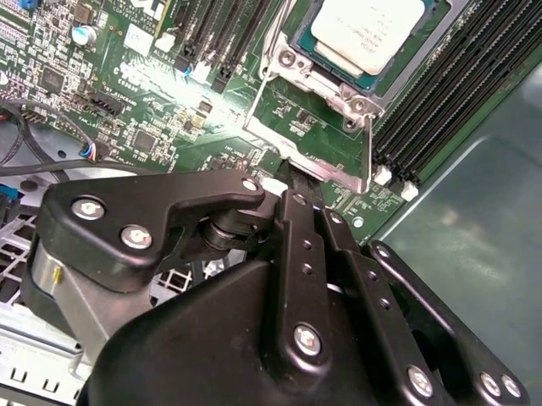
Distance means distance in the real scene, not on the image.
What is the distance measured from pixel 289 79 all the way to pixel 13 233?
7.58 inches

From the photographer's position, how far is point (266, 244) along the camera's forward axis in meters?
0.112

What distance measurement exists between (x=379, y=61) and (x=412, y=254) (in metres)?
0.111

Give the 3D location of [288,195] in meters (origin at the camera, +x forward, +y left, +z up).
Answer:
(0.121, -0.007, 0.002)

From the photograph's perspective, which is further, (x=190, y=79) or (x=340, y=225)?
(x=190, y=79)

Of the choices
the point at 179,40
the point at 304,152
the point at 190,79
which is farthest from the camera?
the point at 304,152

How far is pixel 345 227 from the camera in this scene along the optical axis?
0.413 ft

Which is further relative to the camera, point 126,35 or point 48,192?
point 126,35

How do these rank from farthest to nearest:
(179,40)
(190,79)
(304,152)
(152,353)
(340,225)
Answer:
(304,152), (190,79), (179,40), (340,225), (152,353)

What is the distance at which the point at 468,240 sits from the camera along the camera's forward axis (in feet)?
0.606

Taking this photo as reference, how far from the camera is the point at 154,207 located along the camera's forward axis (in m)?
0.081

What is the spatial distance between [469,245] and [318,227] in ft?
0.393

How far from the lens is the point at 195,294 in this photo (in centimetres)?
7.0

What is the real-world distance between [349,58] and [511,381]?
146mm

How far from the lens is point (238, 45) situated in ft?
0.567

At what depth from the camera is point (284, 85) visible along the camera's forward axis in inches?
7.25

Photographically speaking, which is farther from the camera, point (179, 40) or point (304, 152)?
point (304, 152)

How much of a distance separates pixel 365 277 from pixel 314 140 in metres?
0.124

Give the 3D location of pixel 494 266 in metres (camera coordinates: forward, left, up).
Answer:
(0.227, -0.153, -0.045)

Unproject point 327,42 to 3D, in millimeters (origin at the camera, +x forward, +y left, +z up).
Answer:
(165, -28, 78)

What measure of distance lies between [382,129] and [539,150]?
0.243ft

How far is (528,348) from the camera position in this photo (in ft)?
0.978

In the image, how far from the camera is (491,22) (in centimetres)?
16.3
